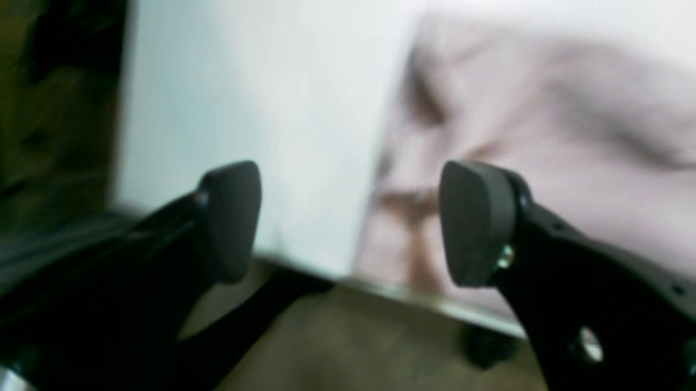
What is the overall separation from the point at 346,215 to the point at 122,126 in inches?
7.42

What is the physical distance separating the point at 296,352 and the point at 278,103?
1.112 m

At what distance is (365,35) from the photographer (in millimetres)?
173

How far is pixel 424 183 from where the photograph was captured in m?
0.179

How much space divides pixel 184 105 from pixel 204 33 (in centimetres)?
5.1

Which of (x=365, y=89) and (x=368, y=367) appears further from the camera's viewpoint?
(x=368, y=367)

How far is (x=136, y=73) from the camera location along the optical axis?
0.708 feet

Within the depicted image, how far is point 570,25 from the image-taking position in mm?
147

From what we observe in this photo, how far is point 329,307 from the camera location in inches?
40.83

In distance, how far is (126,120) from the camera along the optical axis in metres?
0.224

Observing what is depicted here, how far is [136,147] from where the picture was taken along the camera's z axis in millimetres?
225

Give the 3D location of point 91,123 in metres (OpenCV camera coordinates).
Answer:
(-1.043, -0.302, 1.160)

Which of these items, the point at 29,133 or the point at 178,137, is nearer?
the point at 178,137

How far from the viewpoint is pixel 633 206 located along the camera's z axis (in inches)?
6.13

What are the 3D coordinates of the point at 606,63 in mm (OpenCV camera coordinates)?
(127, -68, 146)

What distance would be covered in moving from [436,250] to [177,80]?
0.213 meters

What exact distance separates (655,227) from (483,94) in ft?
0.381

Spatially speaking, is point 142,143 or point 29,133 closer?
point 142,143

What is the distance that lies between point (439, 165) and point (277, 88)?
0.375 ft

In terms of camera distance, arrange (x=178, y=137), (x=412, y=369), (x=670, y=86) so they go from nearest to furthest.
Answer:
(x=670, y=86) < (x=178, y=137) < (x=412, y=369)

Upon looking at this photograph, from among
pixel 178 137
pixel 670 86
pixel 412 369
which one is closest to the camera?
pixel 670 86

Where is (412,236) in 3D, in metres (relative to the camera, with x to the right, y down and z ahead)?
(0.037, 0.024, 0.187)

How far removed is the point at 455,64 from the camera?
0.164m
